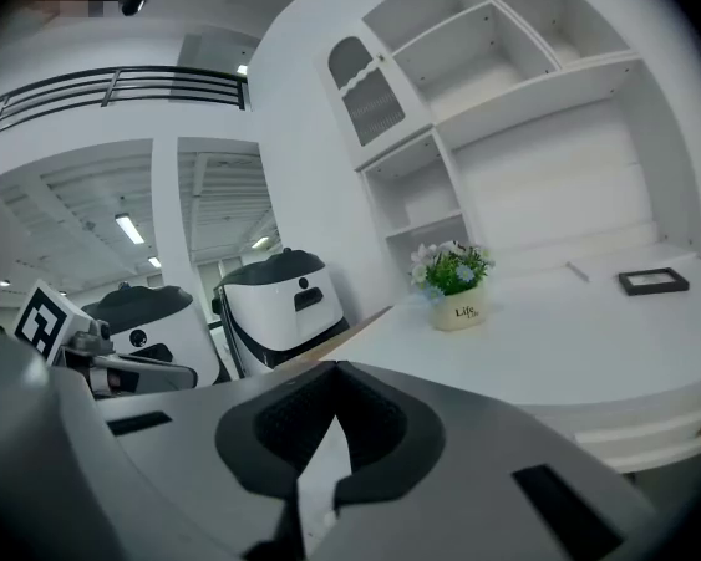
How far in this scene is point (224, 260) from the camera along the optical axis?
5.385 meters

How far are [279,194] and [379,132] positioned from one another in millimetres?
1205

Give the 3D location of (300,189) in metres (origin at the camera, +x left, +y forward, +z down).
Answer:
(0.358, 1.241, -0.659)

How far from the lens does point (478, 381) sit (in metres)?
0.219

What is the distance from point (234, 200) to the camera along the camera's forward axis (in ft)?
9.737

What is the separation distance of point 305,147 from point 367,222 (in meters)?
0.741

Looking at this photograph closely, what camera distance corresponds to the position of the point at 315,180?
1112 mm

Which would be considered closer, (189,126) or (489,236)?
(489,236)

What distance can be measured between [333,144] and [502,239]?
986mm

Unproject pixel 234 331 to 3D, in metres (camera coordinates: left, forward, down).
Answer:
(0.554, 0.804, 0.254)

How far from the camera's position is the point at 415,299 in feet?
2.189

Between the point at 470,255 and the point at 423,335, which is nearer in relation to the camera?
the point at 470,255

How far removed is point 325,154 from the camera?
39.23 inches

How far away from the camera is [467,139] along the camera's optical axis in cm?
50.5

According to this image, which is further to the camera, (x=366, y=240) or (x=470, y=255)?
(x=366, y=240)

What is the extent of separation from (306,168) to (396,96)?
0.867m

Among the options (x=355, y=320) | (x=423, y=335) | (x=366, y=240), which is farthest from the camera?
(x=355, y=320)

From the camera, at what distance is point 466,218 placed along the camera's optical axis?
17.50 inches

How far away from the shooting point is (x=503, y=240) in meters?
0.573

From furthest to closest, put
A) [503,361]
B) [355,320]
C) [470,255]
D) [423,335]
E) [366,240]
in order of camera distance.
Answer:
[355,320], [366,240], [423,335], [470,255], [503,361]

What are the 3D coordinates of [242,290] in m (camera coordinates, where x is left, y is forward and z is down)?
(0.470, 0.746, 0.048)

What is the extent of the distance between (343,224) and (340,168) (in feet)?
1.060

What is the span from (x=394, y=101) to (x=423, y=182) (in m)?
0.346
